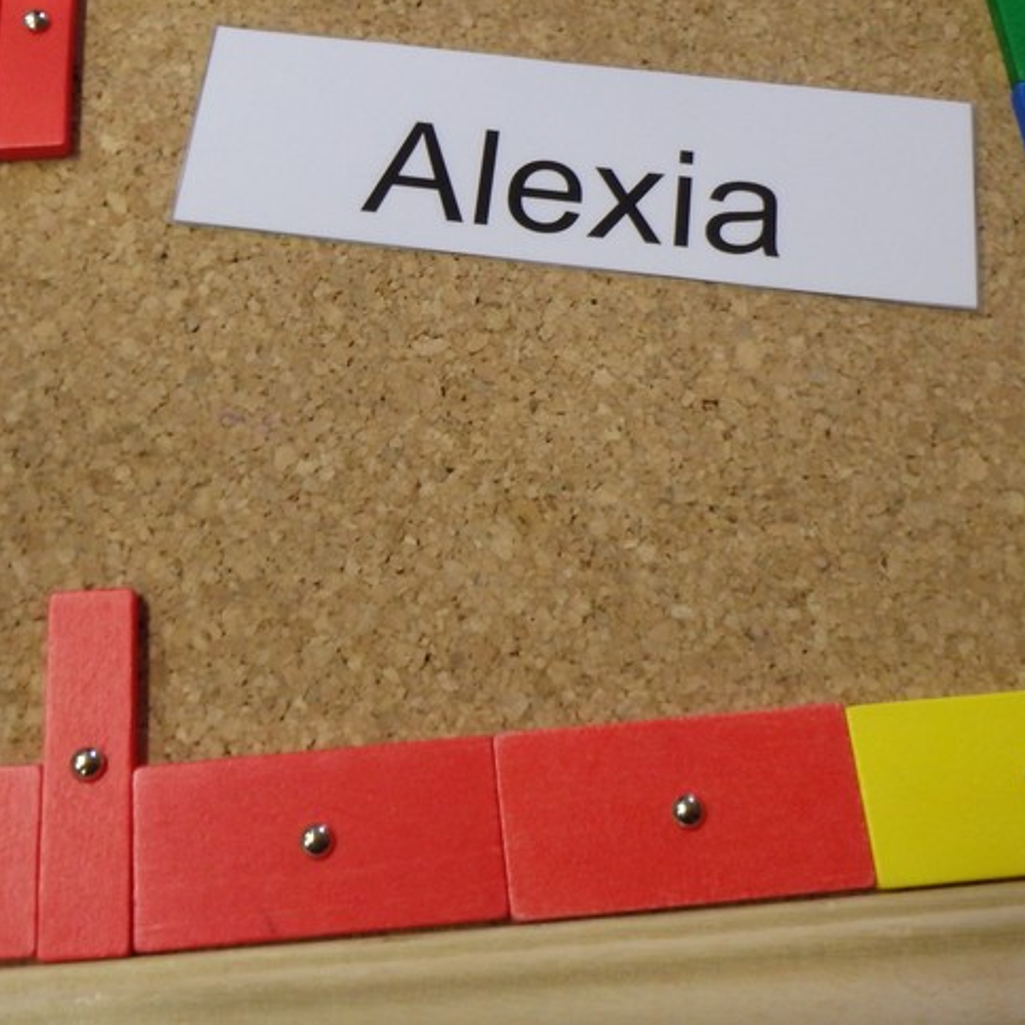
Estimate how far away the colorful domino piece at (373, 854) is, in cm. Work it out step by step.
Opposite edges: (132, 862), (500, 828)
True size ≈ 5.1 cm
Apparent size = √((500 − 132)² + (862 − 828)²) = 370 px
Focal length ≈ 1370 px
Depth = focal length × true size / apparent size = 1370 × 5.1 / 370 = 18.9 cm
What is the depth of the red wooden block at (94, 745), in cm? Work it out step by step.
Opposite edges: (97, 590), (83, 961)
True size ≈ 5.2 cm
Apparent size = √((97 − 83)² + (961 − 590)²) = 371 px
Depth = focal length × true size / apparent size = 1370 × 5.2 / 371 = 19.2 cm
